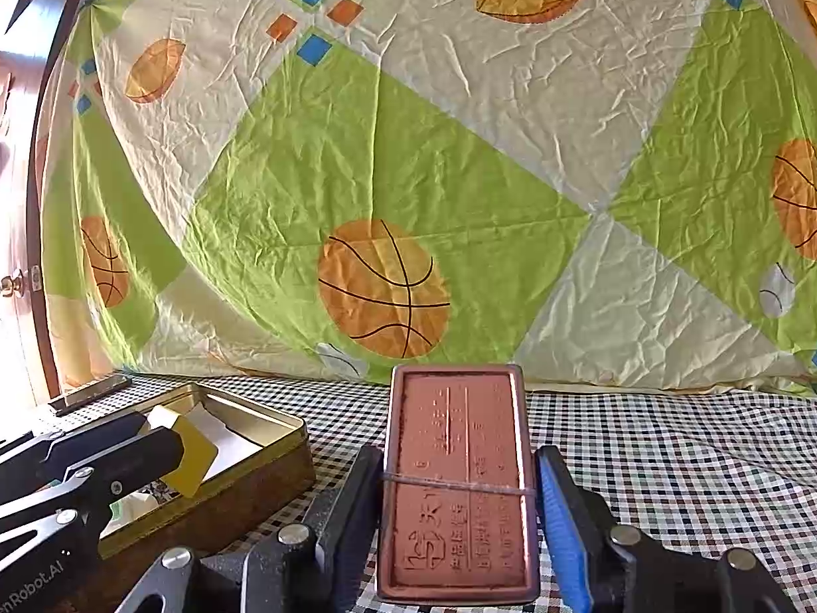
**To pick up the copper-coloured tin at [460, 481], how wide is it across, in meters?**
0.041

